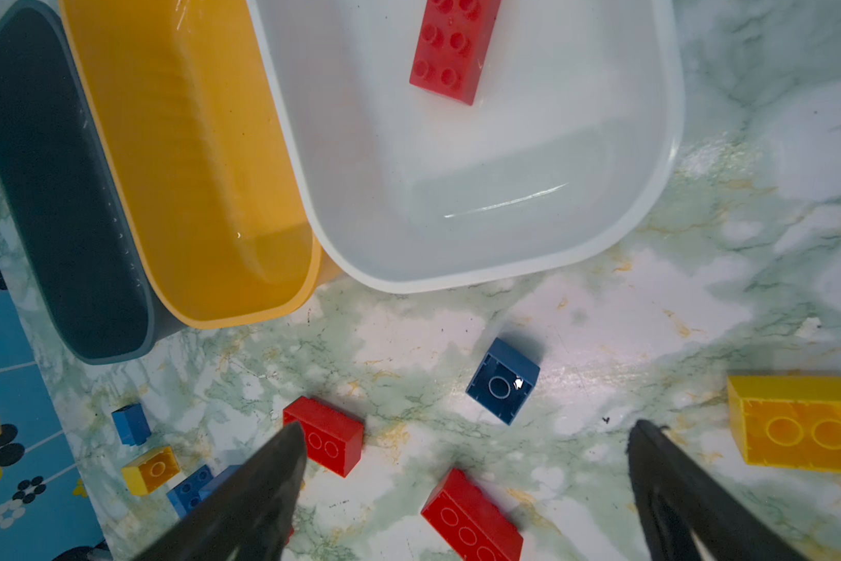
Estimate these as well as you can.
If I rotate the picture 270 degrees clockwise, is the gripper above or below the yellow brick at (803,422)?
below

If a cloth is pulled across the picture starting from the left edge, which gets covered first: the yellow brick at (803,422) or the blue brick at (504,379)?
the blue brick

